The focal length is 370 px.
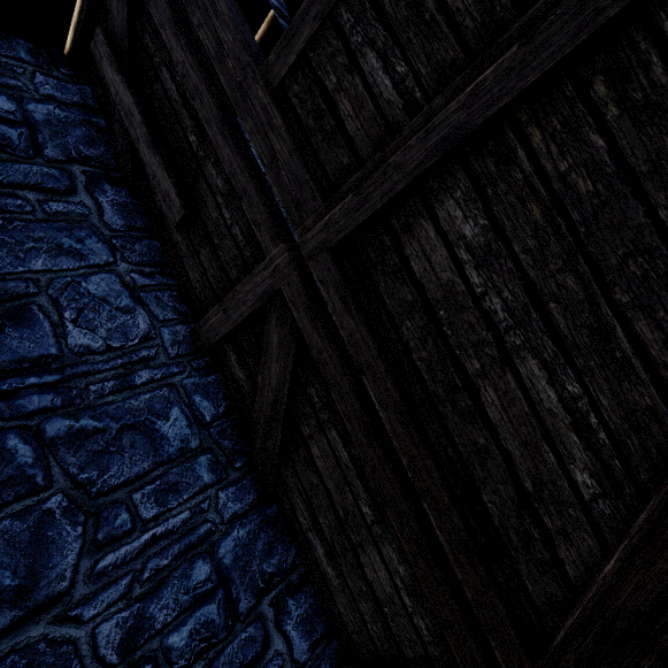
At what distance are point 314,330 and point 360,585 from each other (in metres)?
1.87

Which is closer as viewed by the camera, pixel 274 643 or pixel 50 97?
pixel 274 643

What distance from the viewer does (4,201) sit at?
2566mm

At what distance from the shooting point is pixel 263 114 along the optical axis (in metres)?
2.19

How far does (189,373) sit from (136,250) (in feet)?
3.69

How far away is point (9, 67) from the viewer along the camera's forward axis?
301 centimetres

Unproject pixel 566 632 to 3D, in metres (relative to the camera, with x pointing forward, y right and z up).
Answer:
(1.68, 1.10, -1.42)

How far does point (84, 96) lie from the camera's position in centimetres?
338

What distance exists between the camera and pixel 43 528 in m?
2.00

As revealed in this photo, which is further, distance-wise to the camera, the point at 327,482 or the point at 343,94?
the point at 327,482

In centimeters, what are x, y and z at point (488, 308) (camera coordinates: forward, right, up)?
(170, 72, 11)

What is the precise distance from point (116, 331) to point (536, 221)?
2731mm

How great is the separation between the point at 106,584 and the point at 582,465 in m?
2.58

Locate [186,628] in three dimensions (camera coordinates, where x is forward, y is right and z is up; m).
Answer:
(2.24, -0.91, -1.83)

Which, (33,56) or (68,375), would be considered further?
(33,56)

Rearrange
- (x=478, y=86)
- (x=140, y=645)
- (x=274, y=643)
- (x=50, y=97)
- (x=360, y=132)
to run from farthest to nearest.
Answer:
(x=50, y=97) → (x=274, y=643) → (x=140, y=645) → (x=360, y=132) → (x=478, y=86)

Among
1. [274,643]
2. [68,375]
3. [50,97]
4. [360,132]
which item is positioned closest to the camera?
[360,132]

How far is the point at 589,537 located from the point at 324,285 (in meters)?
1.77

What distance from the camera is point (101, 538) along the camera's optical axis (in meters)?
2.15

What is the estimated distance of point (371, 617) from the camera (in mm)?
2561

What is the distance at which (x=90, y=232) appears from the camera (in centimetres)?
289

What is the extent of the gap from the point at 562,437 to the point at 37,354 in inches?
117

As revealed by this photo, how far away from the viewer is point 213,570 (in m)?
2.47
